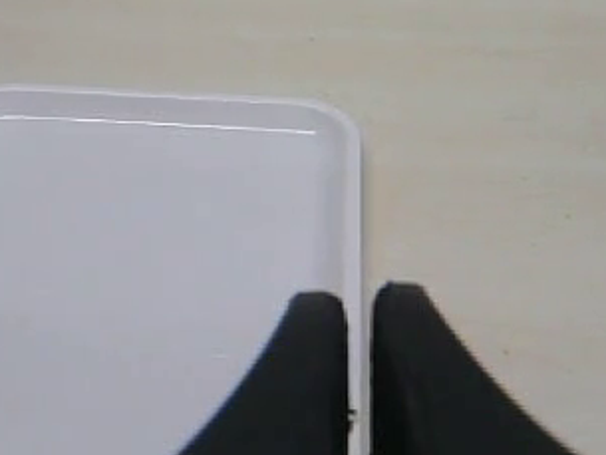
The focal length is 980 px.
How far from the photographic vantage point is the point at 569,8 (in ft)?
1.90

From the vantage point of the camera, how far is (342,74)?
1.699ft

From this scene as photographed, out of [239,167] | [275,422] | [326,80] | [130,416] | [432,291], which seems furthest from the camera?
[326,80]

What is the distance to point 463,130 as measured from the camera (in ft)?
1.57

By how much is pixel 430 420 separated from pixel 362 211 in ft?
1.14

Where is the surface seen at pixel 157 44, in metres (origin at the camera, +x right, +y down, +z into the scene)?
(-0.081, -0.101, 0.538)

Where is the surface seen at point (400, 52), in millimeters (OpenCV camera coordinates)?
(54, -97, 536)

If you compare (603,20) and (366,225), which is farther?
(603,20)

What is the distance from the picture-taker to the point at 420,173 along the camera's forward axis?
17.74 inches

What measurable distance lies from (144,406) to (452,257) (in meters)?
0.14

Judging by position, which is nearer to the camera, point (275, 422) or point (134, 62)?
point (275, 422)

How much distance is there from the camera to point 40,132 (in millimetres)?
468

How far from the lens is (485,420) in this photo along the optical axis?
0.276ft

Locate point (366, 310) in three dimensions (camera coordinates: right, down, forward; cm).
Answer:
(2.5, 3.2, 38.2)

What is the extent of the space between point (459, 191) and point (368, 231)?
0.05 m

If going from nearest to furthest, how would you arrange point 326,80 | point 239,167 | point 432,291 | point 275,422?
point 275,422
point 432,291
point 239,167
point 326,80

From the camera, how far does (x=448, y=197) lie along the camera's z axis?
43.8 centimetres

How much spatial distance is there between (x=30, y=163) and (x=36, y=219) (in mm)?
41

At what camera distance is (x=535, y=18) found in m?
0.57

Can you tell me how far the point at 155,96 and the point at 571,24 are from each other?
25.3 centimetres

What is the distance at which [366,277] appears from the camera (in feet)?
1.30

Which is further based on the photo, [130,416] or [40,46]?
[40,46]

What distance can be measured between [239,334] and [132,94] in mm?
158
